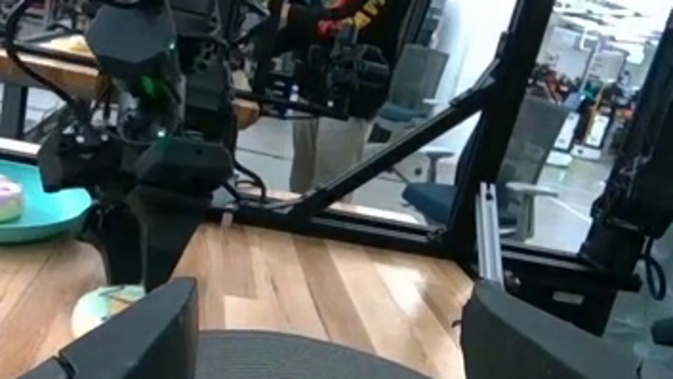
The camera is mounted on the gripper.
Seen from the camera, the point at (548,290) lies at a depth of 85 cm.
Seen from the camera, the point at (607,267) lies at a depth of 84 cm.
Seen from the camera, the point at (428,229) lies at a depth of 86 cm.
Seen from the camera, the point at (183,2) lies at a depth of 53 cm.
